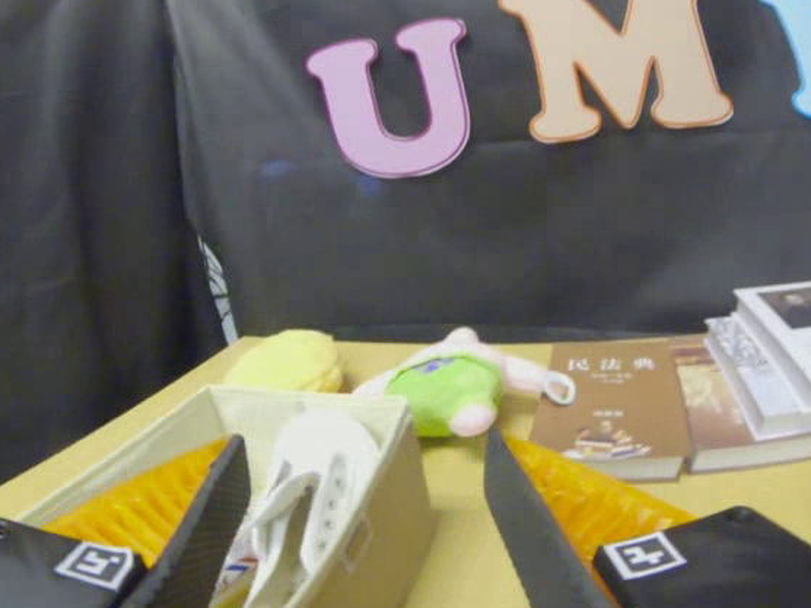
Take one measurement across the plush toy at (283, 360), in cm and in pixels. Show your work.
Actual size ≈ 13.1 cm
Edges: (238, 360), (339, 360)
Size in the image = 339 - 238 = 101 px
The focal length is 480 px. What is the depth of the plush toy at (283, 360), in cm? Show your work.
Distance = focal length · actual size / size in the image = 480 · 13.1 / 101 = 62.3 cm
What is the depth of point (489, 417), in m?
0.44
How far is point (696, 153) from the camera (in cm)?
64.3
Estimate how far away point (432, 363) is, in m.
0.50
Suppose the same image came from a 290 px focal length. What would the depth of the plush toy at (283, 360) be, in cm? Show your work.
Distance = focal length · actual size / size in the image = 290 · 13.1 / 101 = 37.6 cm
